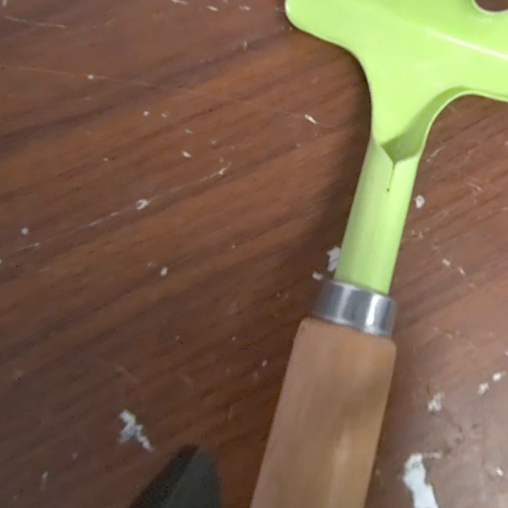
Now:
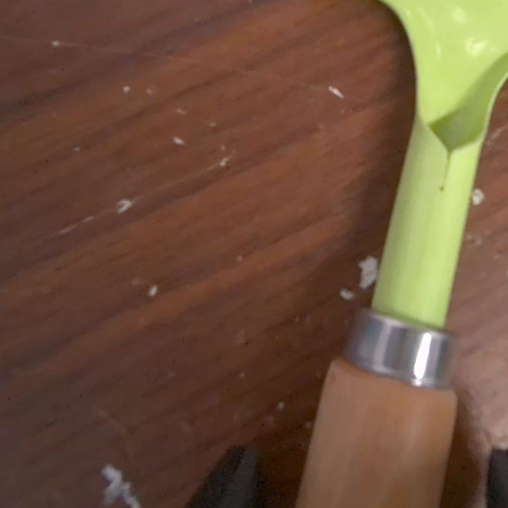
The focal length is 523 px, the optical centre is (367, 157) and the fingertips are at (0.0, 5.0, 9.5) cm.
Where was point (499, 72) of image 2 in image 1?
[435, 106]
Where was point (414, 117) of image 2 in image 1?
[370, 138]
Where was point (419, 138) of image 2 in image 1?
[372, 153]
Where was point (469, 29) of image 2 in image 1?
[413, 74]
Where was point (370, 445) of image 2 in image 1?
[328, 375]
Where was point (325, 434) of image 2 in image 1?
[295, 370]
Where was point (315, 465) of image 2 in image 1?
[287, 394]
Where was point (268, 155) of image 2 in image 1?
[257, 166]
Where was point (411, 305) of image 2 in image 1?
[364, 276]
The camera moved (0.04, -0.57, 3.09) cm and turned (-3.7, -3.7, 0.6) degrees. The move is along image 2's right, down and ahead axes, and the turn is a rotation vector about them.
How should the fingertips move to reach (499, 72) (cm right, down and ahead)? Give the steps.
Match in image 1: (435, 106)
Lens distortion: small
Without the rotation = (435, 106) rotated by (3.7, 3.7, -0.6) degrees = (470, 70)
Parallax in x = 470 - 499 = -29 px
Pixels from centre = 470 - 367 = 103 px
Depth = (focal length · move right - pixels from centre · move ahead) / parallax = (523 · 0.04 - 103 · 3.09) / (-29) = (20.92 - 318.27) / (-29) = -297.35 / (-29) = 10.3 cm
Right of the camera = (x - centre x) · depth / focal length = (499 - 367) · 10.3 / 523 = 2.6 cm
Down from the camera = (y - centre y) · depth / focal length = (72 - 157) · 10.3 / 523 = -1.7 cm
From the fingertips = (right, down, depth) - fingertips = (2.6, -1.7, 10.3) - (0.0, 5.0, 9.5) = (2.6, -6.7, 0.8) cm
Is that point where the fingertips would close? no
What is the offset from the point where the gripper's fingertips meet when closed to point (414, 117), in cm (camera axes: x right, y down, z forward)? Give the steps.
Match in image 1: (370, 138)
Lens distortion: small
Without the rotation = (370, 138) rotated by (3.7, 3.7, -0.6) degrees = (404, 104)
Parallax in y = 104 - 117 = -13 px
Pixels from centre = 104 - 157 = -53 px
Depth = (focal length · move down - pixels from centre · move ahead) / parallax = (523 · (-0.57) - (-53) · 3.09) / (-13) = (-298.11 - (-163.77)) / (-13) = -134.34 / (-13) = 10.3 cm
Right of the camera = (x - centre x) · depth / focal length = (414 - 367) · 10.3 / 523 = 0.9 cm
Down from the camera = (y - centre y) · depth / focal length = (117 - 157) · 10.3 / 523 = -0.8 cm
From the fingertips = (right, down, depth) - fingertips = (0.9, -0.8, 10.3) - (0.0, 5.0, 9.5) = (0.9, -5.8, 0.8) cm
Is that point where the fingertips would close? no
